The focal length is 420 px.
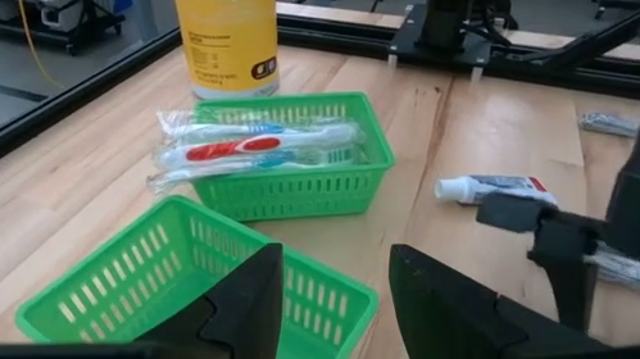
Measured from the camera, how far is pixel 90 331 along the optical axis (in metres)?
0.231

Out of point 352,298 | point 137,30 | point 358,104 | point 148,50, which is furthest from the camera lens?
point 137,30

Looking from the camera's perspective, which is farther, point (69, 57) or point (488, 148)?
point (69, 57)

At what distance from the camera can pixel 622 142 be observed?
1.401 feet

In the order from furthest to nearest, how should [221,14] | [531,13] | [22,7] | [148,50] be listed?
[531,13], [22,7], [148,50], [221,14]

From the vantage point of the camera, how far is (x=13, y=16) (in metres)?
2.635

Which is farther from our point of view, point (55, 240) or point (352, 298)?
point (55, 240)

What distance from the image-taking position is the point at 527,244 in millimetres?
317

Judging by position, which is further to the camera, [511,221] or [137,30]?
[137,30]

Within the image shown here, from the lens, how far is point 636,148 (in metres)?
0.205

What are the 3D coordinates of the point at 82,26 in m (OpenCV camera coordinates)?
(-1.547, -0.997, 2.647)

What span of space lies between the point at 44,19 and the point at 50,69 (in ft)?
1.111

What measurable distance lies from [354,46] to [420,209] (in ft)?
1.042

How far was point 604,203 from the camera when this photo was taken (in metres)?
0.355

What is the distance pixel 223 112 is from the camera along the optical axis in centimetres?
35.3

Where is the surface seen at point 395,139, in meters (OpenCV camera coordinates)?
(0.075, -0.040, 0.425)

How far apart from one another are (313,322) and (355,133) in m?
0.159

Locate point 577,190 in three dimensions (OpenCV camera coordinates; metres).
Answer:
(0.223, 0.010, 0.368)

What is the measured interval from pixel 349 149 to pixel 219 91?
19.8 centimetres

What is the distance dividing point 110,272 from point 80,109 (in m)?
0.307

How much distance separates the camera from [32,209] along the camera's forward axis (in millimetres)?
337

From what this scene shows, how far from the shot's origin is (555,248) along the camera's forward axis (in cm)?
22.7

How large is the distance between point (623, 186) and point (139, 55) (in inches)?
21.28
